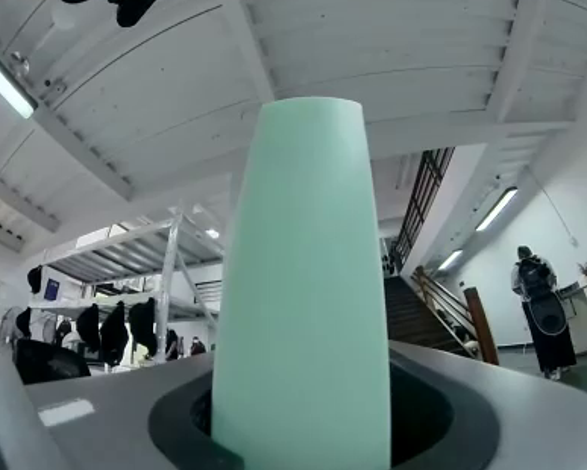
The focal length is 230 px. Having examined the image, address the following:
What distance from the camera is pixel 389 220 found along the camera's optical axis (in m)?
7.131

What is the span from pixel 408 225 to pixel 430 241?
135.8 cm

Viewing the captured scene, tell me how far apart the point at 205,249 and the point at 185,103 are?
1.146 metres

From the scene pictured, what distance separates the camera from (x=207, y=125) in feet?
5.905

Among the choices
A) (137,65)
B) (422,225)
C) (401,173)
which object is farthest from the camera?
(401,173)

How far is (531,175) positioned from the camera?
208.5 centimetres

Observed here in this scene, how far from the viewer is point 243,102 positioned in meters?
1.641

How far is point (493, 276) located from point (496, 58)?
144.39 inches

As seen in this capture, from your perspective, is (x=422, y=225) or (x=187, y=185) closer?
(x=187, y=185)

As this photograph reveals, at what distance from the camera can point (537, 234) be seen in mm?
2144

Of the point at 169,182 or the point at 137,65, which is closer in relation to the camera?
the point at 137,65

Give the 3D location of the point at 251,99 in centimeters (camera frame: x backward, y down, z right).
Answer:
(-162.3, -104.7, -35.2)

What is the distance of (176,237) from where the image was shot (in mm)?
1207

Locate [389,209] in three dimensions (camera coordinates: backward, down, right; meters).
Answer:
(-6.962, -0.798, 3.073)

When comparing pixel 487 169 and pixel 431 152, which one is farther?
pixel 431 152

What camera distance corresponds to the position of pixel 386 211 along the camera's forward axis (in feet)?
22.885

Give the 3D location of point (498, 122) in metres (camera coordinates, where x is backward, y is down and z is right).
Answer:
(-1.457, -1.024, 1.835)

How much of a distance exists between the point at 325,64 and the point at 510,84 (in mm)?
1537

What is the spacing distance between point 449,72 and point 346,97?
2.916 feet

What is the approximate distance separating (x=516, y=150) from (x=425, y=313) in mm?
3194

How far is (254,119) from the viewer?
1.786 metres

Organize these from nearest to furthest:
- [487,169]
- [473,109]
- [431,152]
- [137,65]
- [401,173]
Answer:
1. [137,65]
2. [473,109]
3. [487,169]
4. [431,152]
5. [401,173]

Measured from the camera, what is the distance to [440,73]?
134.9 centimetres
